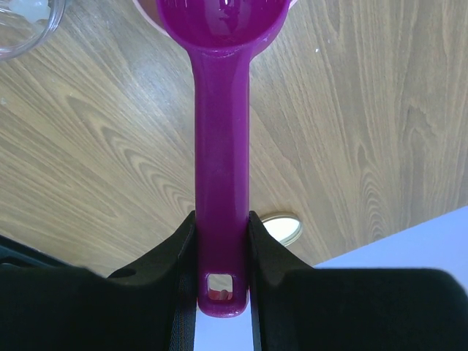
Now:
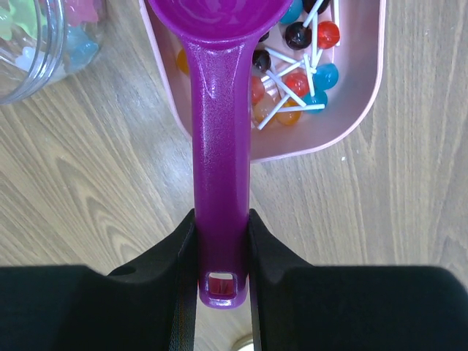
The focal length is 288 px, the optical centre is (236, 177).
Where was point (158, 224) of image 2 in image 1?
[167, 140]
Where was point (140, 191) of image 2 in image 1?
[146, 113]
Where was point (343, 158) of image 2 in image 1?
[316, 49]
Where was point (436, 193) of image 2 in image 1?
[398, 68]
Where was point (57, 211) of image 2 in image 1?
[78, 145]
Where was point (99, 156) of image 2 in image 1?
[103, 87]
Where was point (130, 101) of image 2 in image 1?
[120, 28]
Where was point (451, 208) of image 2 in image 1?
[412, 79]
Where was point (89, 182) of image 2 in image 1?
[100, 113]
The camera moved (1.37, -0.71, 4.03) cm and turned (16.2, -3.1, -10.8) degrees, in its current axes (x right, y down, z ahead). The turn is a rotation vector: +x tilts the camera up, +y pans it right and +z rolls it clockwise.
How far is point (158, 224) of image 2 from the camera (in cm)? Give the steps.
In image 1: (167, 140)
Lens distortion: small
Corrected for the turn = (167, 140) rotated by (-16.2, 3.1, 10.8) degrees = (184, 211)
Parallax in x = 184 − 158 = 26 px
Pixels from centre = 184 − 236 = -52 px
Depth = (focal length × move right − pixels from centre × move ahead) / parallax = (288 × 1.37 − (-52) × 4.03) / 26 = (394.56 − (-209.56)) / 26 = 604.12 / 26 = 23.2 cm
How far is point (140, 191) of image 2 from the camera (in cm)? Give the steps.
In image 1: (146, 113)
Lens distortion: small
Corrected for the turn = (146, 113) rotated by (-16.2, 3.1, 10.8) degrees = (171, 182)
Parallax in x = 171 − 140 = 31 px
Pixels from centre = 171 − 236 = -65 px
Depth = (focal length × move right − pixels from centre × move ahead) / parallax = (288 × 1.37 − (-65) × 4.03) / 31 = (394.56 − (-261.95)) / 31 = 656.51 / 31 = 21.2 cm
